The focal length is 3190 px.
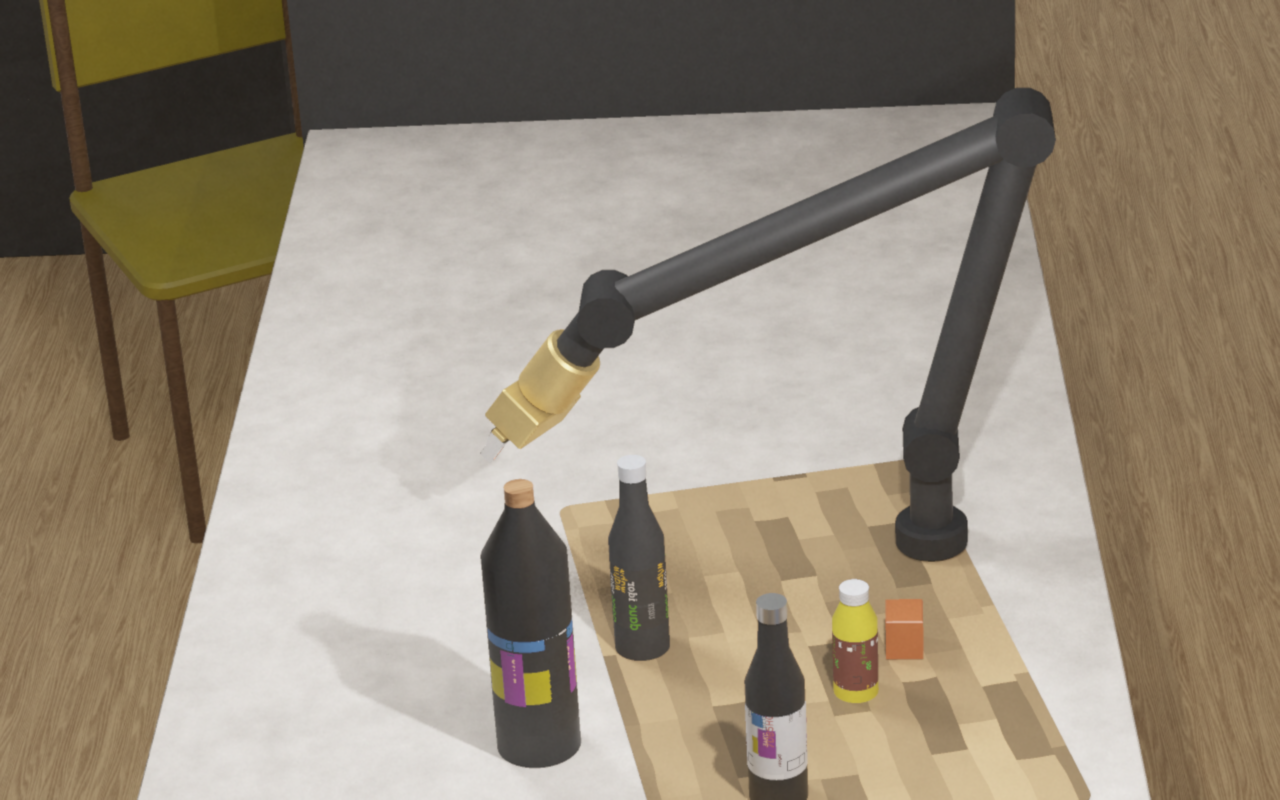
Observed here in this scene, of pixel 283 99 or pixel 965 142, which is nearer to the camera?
pixel 965 142

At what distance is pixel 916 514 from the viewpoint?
357.3 cm

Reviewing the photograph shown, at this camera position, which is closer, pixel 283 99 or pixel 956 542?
pixel 956 542

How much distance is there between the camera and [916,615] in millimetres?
3397

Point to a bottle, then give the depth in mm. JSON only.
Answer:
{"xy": [637, 569], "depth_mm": 3378}

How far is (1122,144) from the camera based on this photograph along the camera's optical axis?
614.5cm

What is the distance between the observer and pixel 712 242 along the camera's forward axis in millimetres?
3402

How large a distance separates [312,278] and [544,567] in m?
1.205

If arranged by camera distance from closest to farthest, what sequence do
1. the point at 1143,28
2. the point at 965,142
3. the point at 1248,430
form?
the point at 965,142 → the point at 1248,430 → the point at 1143,28

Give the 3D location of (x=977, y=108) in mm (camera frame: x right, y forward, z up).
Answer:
(491, 4642, 424)

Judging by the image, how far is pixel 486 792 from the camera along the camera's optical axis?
324.5 centimetres

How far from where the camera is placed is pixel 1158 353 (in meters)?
5.415

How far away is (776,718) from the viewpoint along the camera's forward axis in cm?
313.3

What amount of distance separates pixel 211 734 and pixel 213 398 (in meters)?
2.136

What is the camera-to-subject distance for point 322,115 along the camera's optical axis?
4685 millimetres

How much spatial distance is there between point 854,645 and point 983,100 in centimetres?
153.7

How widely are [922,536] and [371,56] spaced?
1.440 m

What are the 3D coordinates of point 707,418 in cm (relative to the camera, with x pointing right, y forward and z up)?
(8.2, 389.0, -2.3)
